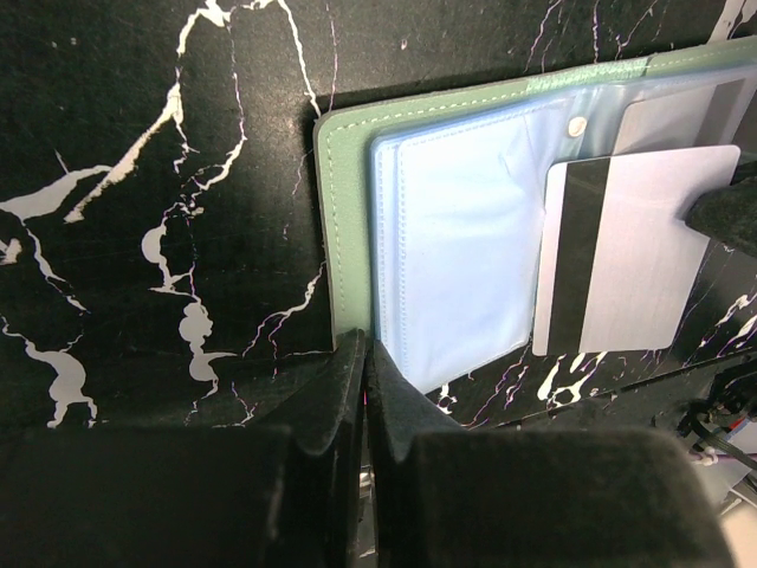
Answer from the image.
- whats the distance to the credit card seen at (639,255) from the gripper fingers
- 0.101 m
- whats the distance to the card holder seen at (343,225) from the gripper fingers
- 0.045 m
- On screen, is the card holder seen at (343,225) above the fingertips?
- yes
